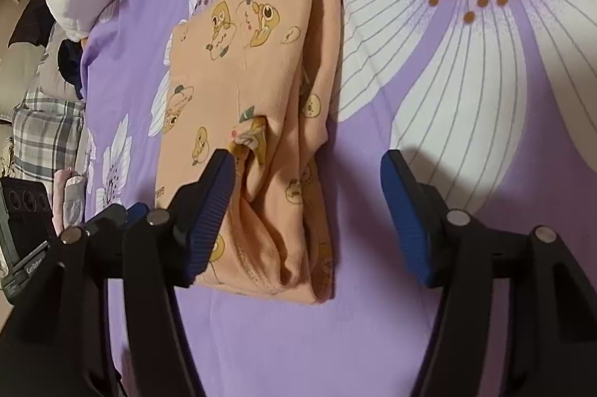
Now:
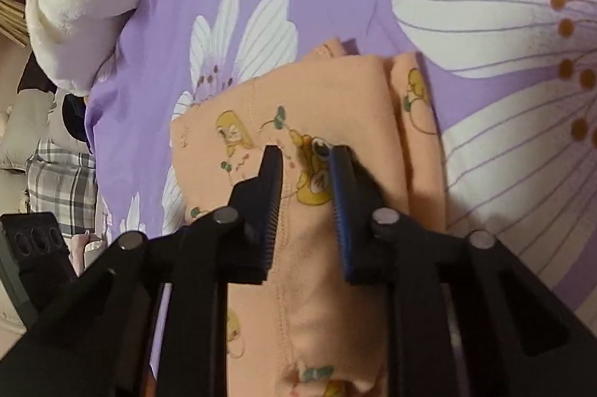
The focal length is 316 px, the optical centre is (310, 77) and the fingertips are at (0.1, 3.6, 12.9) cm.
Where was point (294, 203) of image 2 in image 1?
[248, 50]
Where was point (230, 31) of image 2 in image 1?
out of view
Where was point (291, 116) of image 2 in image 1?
out of view
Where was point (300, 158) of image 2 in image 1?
[255, 20]
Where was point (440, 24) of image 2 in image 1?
out of view
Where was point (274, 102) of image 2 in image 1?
out of view
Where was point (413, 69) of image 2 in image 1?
out of view
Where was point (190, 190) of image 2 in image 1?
[179, 72]
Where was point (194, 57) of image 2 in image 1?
out of view
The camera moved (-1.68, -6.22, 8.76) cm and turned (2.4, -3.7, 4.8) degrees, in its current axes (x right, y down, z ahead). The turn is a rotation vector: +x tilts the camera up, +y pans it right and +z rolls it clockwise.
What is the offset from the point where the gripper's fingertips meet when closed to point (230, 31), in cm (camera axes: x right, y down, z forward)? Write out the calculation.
Same point in image 1: out of view, so can't triangulate
Depth by eye ≈ 24.5 cm
Right of the camera ≈ -6.3 cm
Down from the camera ≈ -3.7 cm
From the fingertips = (right, down, depth) - fingertips = (-6.3, -3.7, 24.5) - (0.1, 3.6, 12.9) = (-6.4, -7.3, 11.6) cm
Would the fingertips close on that exact spot? no
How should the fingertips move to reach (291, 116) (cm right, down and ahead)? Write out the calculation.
Same point in image 1: out of view, so can't triangulate
Depth by eye ≈ 12.9 cm
Right of the camera = (x - centre x) × depth / focal length = (291 - 310) × 12.9 / 316 = -0.8 cm
Down from the camera = (y - centre y) × depth / focal length = (116 - 77) × 12.9 / 316 = 1.6 cm
From the fingertips = (right, down, depth) - fingertips = (-0.8, 1.6, 12.9) - (0.1, 3.6, 12.9) = (-0.9, -2.0, 0.0) cm
Would the fingertips close on that exact spot? no
